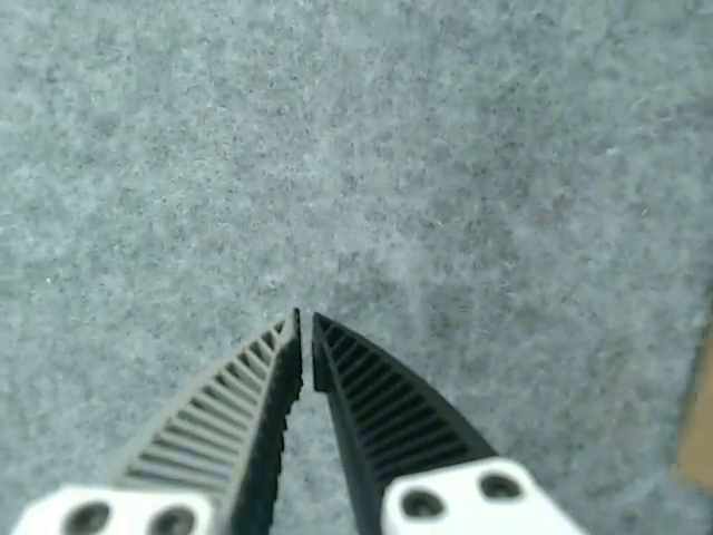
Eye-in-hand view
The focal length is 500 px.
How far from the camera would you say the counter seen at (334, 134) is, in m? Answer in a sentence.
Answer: From where the picture was taken, the counter seen at (334, 134) is about 0.162 meters away.
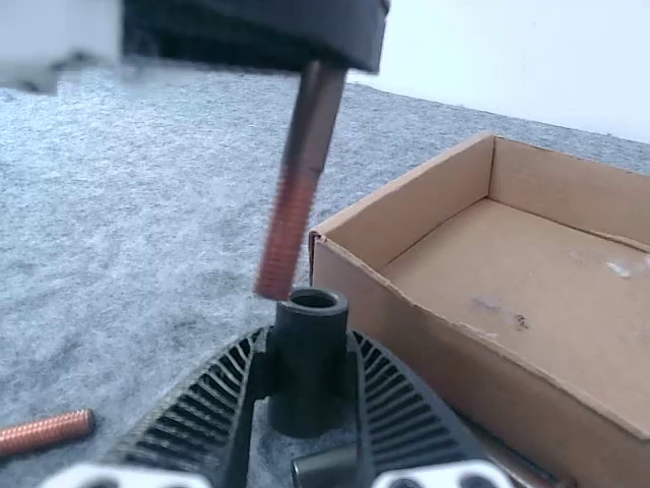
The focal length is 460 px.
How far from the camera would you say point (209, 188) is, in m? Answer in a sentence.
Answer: From where the picture was taken, point (209, 188) is about 0.314 meters away.
